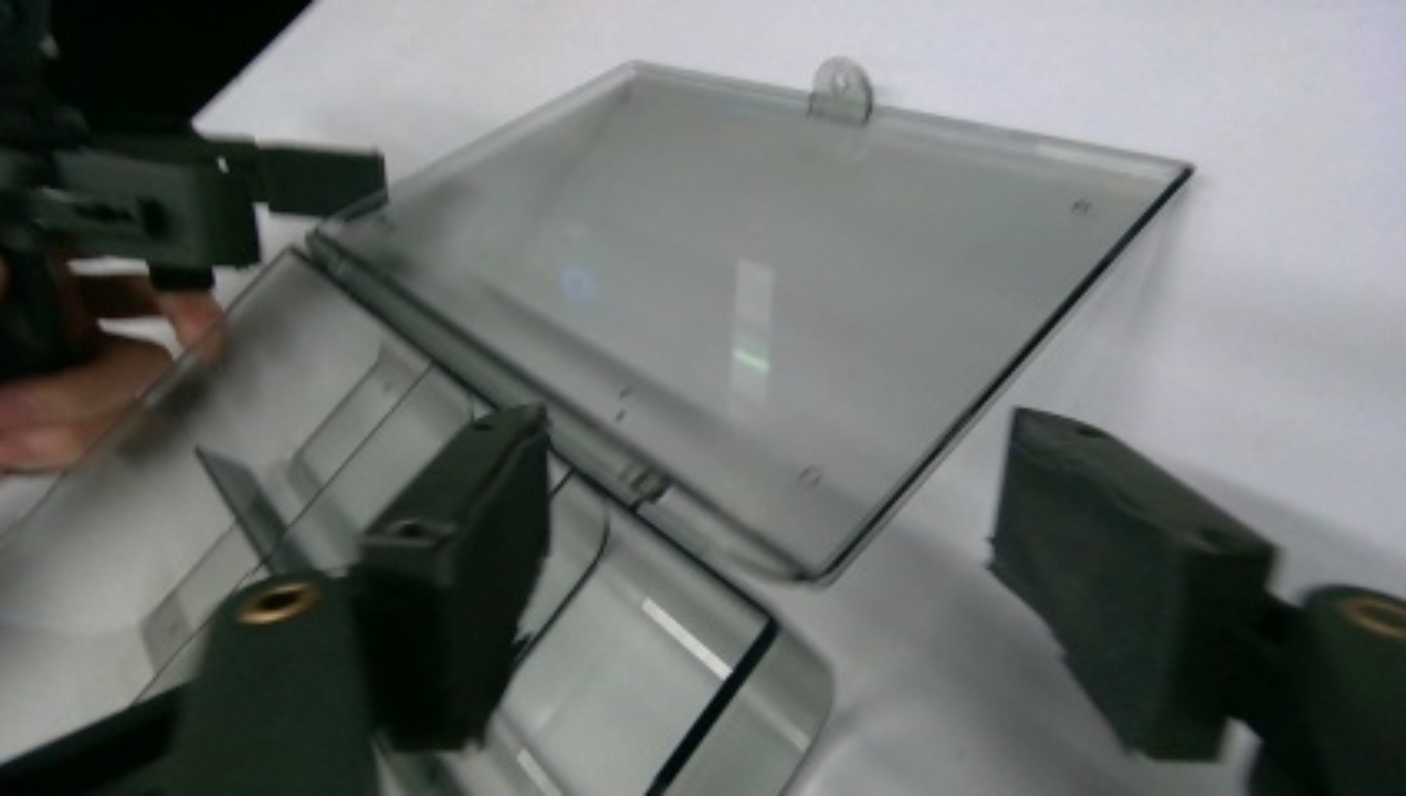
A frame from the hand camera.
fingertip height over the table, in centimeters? 4.0 cm
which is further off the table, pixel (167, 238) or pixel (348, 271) pixel (167, 238)
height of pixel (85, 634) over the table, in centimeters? 0.0 cm
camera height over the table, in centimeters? 13.3 cm
